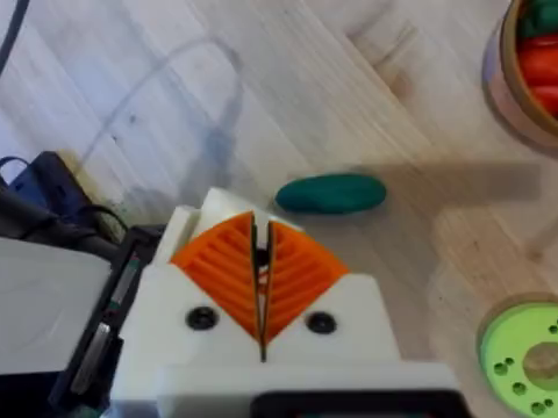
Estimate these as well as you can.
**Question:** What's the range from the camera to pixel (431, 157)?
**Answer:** The camera is separated from pixel (431, 157) by 356 millimeters.

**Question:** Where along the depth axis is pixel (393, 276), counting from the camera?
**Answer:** The distance from the camera to pixel (393, 276) is 368 millimeters.

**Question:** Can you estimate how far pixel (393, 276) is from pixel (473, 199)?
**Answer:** The straight-line distance between pixel (473, 199) and pixel (393, 276) is 90 millimeters.

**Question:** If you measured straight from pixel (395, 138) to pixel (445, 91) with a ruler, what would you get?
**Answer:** Measured in 3D, the distance from pixel (395, 138) to pixel (445, 91) is 53 millimeters.

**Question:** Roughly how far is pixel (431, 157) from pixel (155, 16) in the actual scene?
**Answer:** Pixel (431, 157) and pixel (155, 16) sit about 284 millimeters from each other.

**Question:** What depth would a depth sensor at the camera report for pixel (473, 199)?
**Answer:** Pixel (473, 199) appears at a camera distance of 352 millimeters.

